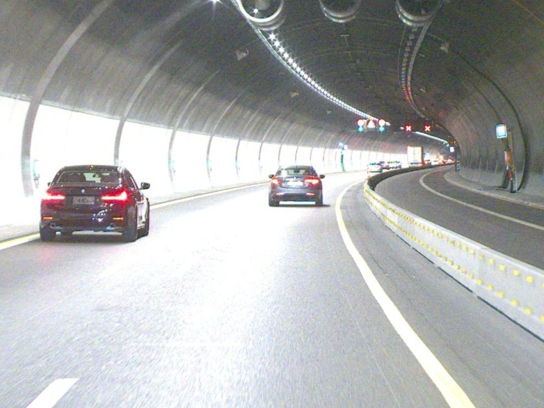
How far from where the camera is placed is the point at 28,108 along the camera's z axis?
45.3 m

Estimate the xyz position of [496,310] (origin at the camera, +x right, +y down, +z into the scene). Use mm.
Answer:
(2357, 1105, 19471)

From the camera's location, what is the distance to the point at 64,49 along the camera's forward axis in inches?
1809

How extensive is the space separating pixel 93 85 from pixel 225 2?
10477mm

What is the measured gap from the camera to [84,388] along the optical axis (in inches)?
491

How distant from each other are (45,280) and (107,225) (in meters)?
10.1

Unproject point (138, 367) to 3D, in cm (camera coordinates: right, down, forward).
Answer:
(-98, 120, 1367)

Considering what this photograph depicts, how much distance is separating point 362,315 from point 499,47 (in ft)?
196

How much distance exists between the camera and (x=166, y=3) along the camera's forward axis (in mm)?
53852

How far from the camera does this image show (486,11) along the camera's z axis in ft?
222

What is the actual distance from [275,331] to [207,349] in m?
1.63

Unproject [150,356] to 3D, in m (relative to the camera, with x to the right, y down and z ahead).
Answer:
(-0.96, 1.19, 14.62)

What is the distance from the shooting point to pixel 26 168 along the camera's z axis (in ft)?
151

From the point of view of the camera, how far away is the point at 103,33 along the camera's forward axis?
163 feet

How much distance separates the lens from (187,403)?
11.8 metres

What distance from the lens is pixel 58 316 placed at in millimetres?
18132

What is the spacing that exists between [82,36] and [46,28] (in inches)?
191

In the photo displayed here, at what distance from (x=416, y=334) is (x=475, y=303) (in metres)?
3.85
